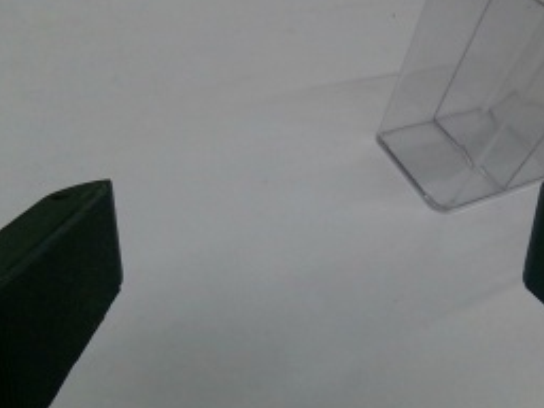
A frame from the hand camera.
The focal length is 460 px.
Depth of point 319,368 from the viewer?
16.3 centimetres.
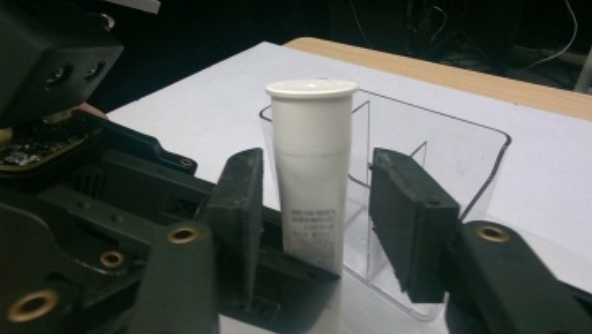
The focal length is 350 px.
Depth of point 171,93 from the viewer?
48.7 centimetres.
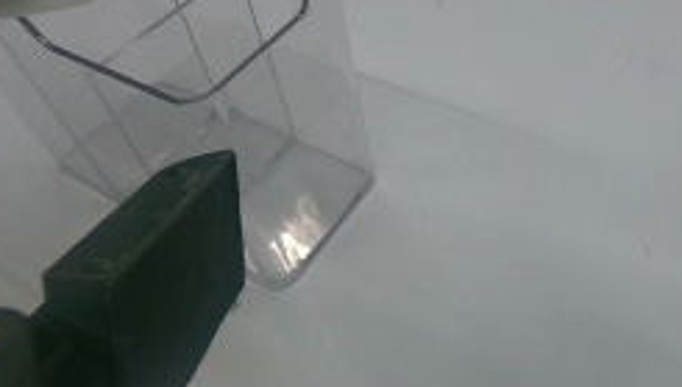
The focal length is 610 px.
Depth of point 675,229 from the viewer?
19.4 centimetres.
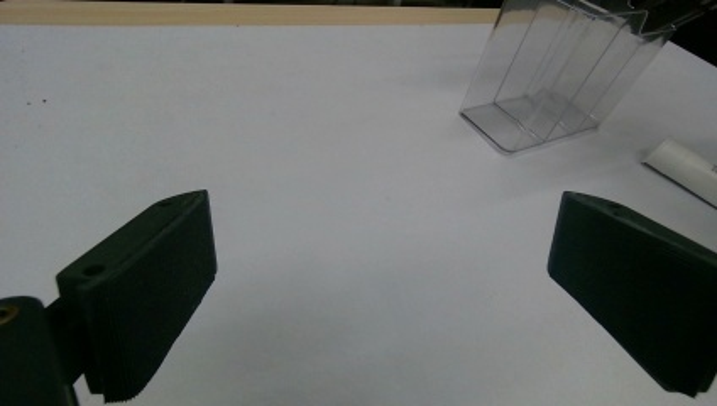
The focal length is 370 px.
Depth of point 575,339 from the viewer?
18.4 centimetres.
